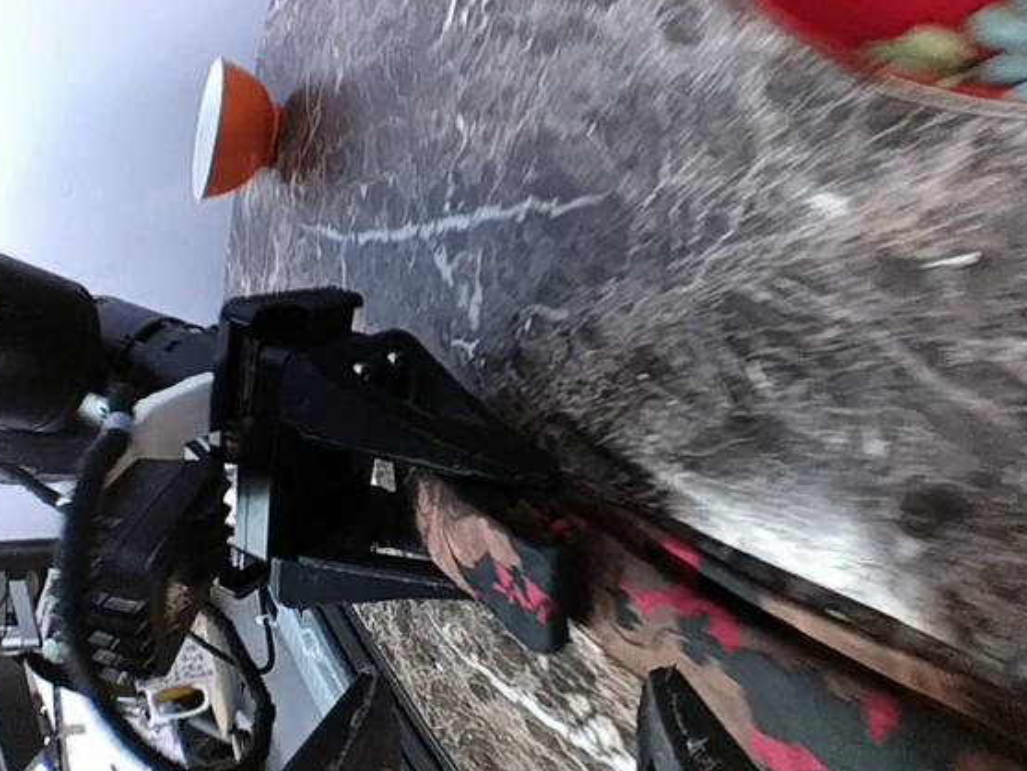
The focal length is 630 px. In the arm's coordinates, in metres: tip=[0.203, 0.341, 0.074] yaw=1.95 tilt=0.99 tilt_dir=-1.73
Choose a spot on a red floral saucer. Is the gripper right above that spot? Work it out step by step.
Red floral saucer: pixel (1009, 28)
Going straight down, the gripper lands at: (722, 614)
Offset right in the picture ≈ 0.067 m
Offset up in the picture ≈ 0.110 m
Picture right, in the arm's axes = (cos(yaw), sin(yaw)) = (cos(1.95), sin(1.95)) = (-0.370, 0.929)
Picture up, in the arm's axes = (-sin(yaw), cos(yaw)) = (-0.929, -0.370)
Move = offset right × picture right + offset up × picture up = 0.067 × (-0.370, 0.929) + 0.110 × (-0.929, -0.370) = (-0.127, 0.022) m
Target = tip + move = (0.203, 0.341) + (-0.127, 0.022) = (0.076, 0.363) m
Length of the move = √((-0.127)² + 0.022²) = 0.129 m
Lined up (within 0.02 m)? 0.129 ≥ 0.02, so no
